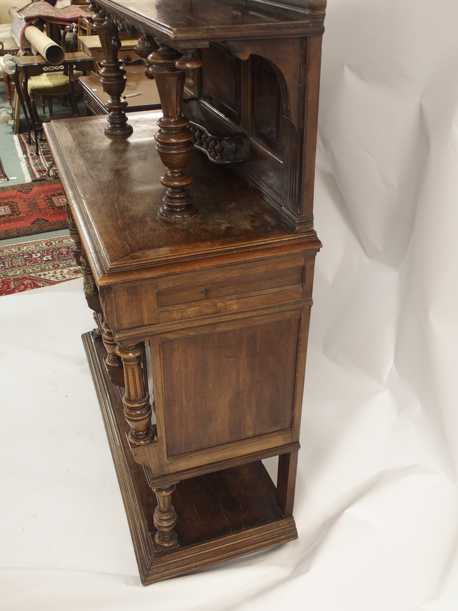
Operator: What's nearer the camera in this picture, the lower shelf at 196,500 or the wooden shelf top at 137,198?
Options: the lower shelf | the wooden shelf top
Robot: the wooden shelf top
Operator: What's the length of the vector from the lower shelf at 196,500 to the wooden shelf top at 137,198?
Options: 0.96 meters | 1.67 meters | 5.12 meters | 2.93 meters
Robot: 0.96 meters
